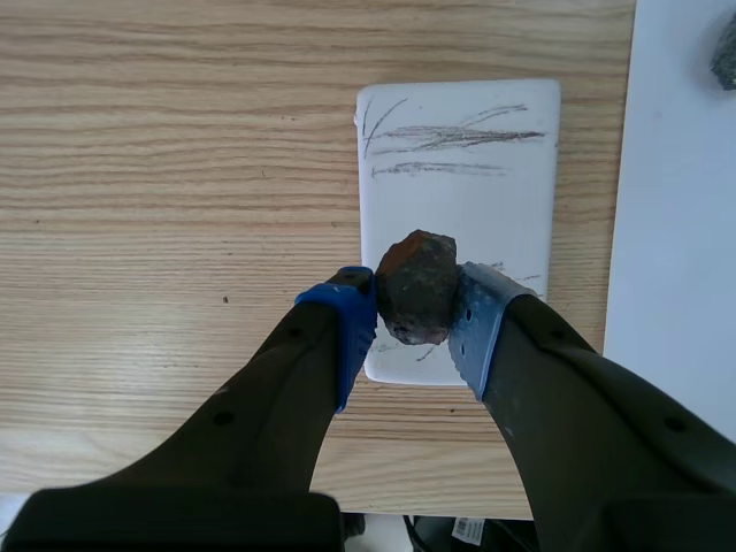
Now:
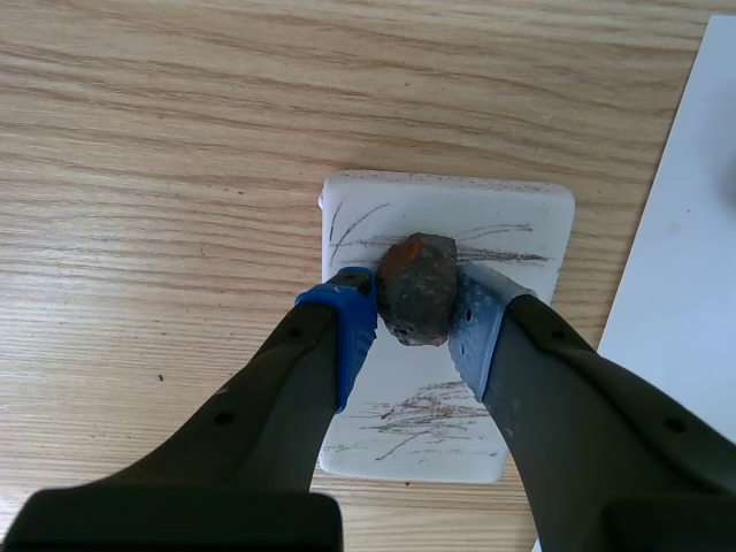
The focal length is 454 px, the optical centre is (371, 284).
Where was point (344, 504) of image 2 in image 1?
[391, 438]
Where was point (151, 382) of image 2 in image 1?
[218, 305]
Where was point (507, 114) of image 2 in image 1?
[496, 32]
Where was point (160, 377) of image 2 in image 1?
[225, 299]
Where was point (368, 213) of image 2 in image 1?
[392, 108]
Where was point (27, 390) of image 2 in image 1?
[116, 320]
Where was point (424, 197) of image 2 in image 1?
[435, 91]
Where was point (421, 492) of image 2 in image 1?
[466, 421]
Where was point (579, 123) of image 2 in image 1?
[555, 32]
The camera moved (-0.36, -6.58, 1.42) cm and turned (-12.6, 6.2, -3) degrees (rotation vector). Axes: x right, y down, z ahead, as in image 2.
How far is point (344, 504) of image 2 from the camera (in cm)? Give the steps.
Match in image 1: (391, 438)
Lens distortion: small
Corrected for the turn = (391, 438) rotated by (12.6, -6.2, 3) degrees = (337, 332)
Shift in y = 332 - 504 = -172 px
Pixels from centre = 332 - 284 = 48 px
Depth = (focal length * move down - pixels from centre * move ahead) / shift = (454 * (-6.58) - 48 * 1.42) / (-172) = (-2987.32 - 68.16) / (-172) = -3055.48 / (-172) = 17.8 cm
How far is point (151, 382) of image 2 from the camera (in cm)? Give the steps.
Match in image 1: (218, 305)
Lens distortion: small
Corrected for the turn = (218, 305) rotated by (12.6, -6.2, 3) degrees = (159, 193)
Shift in y = 193 - 382 = -189 px
Pixels from centre = 193 - 284 = -91 px
Depth = (focal length * move down - pixels from centre * move ahead) / shift = (454 * (-6.58) - (-91) * 1.42) / (-189) = (-2987.32 - (-129.22)) / (-189) = -2858.1 / (-189) = 15.1 cm
